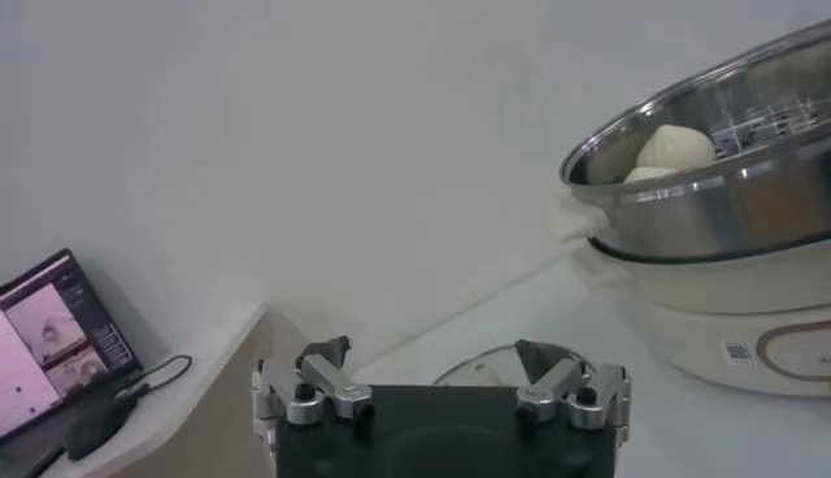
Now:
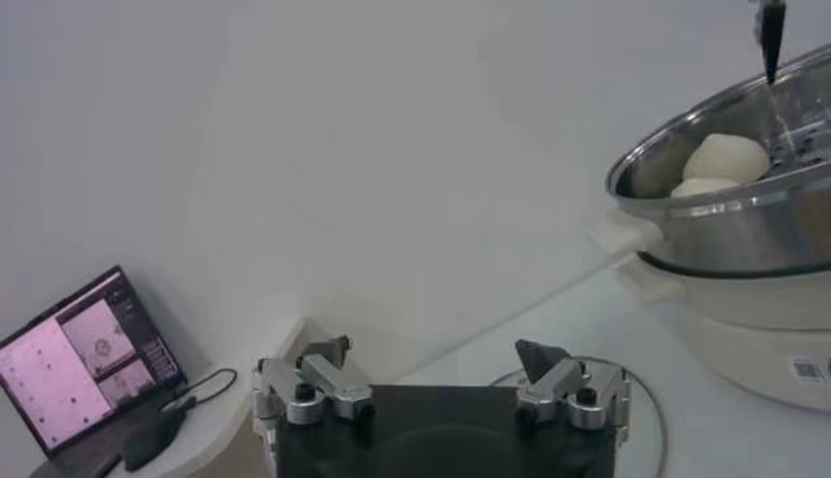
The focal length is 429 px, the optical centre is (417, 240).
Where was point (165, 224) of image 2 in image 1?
[119, 206]
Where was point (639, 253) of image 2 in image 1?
[589, 239]
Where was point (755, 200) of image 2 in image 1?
[695, 186]
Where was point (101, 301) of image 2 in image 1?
[49, 286]
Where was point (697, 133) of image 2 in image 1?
[649, 125]
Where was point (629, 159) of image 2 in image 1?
[584, 148]
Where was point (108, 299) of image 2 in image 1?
[56, 283]
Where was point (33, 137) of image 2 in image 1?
out of view
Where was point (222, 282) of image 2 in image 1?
[180, 267]
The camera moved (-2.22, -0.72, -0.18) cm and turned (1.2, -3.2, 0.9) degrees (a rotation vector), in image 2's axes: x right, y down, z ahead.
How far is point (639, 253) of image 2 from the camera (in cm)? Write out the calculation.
In image 1: (589, 239)
Lens distortion: small
With the camera's turn undone = (589, 239) rotated by (-1.2, 3.2, -0.9) degrees = (618, 245)
Parallax in x = 618 - 639 = -21 px
Pixels from centre = 618 - 417 = 201 px
Depth = (focal length × move right - pixels from centre × move ahead) / parallax = (429 × (-2.22) - 201 × (-0.18)) / (-21) = (-952.38 - (-36.18)) / (-21) = -916.2 / (-21) = 43.6 cm
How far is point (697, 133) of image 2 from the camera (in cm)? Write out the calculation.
In image 1: (649, 125)
Lens distortion: small
With the camera's turn undone = (649, 125) rotated by (-1.2, 3.2, -0.9) degrees = (678, 127)
Parallax in x = 678 - 697 = -19 px
Pixels from centre = 678 - 417 = 261 px
Depth = (focal length × move right - pixels from centre × move ahead) / parallax = (429 × (-2.22) - 261 × (-0.18)) / (-19) = (-952.38 - (-46.98)) / (-19) = -905.4 / (-19) = 47.7 cm
